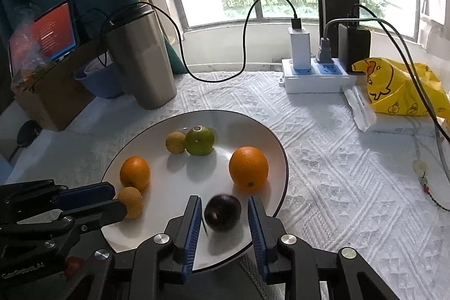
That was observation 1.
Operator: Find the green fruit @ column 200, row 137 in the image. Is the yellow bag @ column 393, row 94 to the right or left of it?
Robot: right
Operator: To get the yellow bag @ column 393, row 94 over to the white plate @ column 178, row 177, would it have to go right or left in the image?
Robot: left
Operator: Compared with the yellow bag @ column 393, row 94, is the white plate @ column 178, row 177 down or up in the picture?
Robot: down
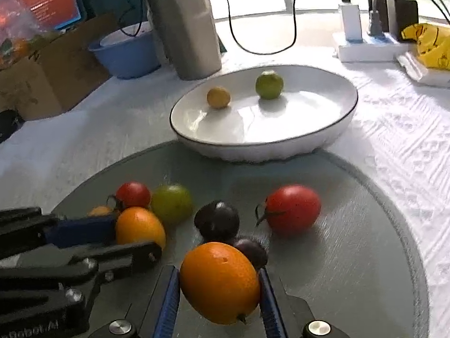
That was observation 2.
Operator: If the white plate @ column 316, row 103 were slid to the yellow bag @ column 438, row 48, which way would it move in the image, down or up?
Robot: up
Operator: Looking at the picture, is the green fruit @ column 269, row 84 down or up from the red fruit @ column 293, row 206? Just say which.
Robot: up
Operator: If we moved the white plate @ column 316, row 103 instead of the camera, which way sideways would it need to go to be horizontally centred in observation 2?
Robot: left
